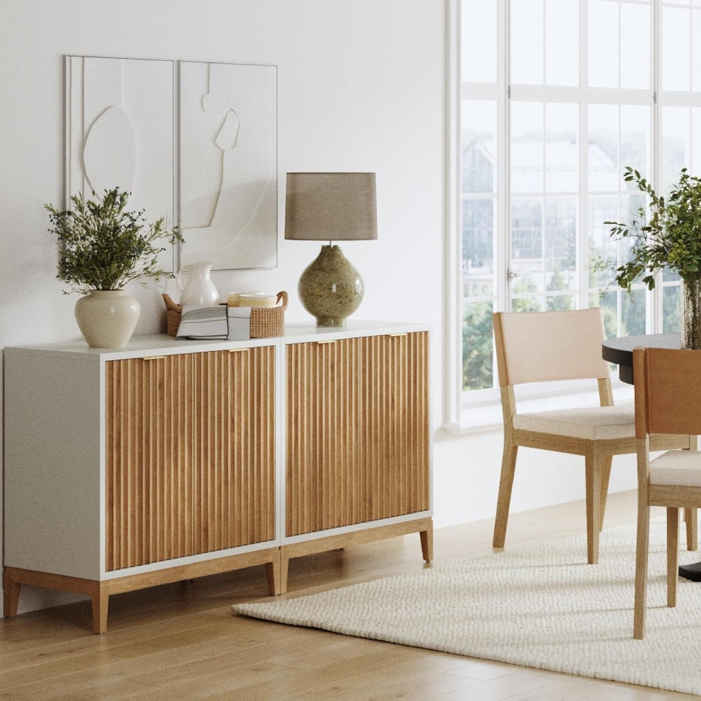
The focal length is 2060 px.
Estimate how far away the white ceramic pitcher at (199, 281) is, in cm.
711.6
